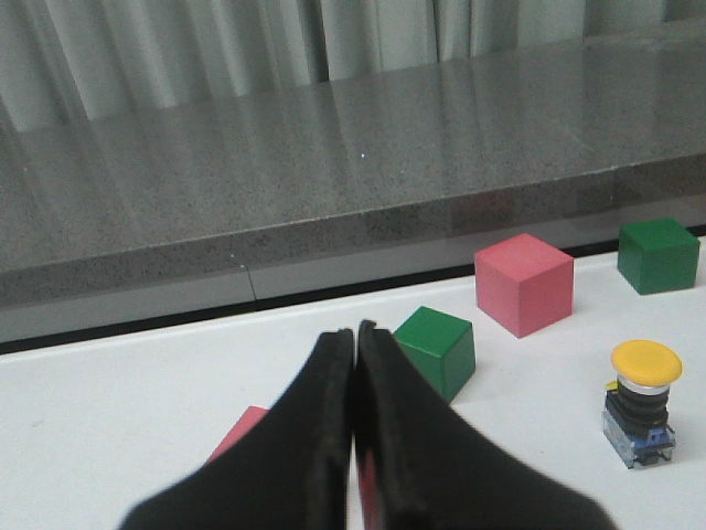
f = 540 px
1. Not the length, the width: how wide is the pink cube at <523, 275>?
82 mm
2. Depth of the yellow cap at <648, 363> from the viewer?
329 mm
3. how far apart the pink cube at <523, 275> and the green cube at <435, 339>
101 mm
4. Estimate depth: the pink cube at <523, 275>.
456 mm
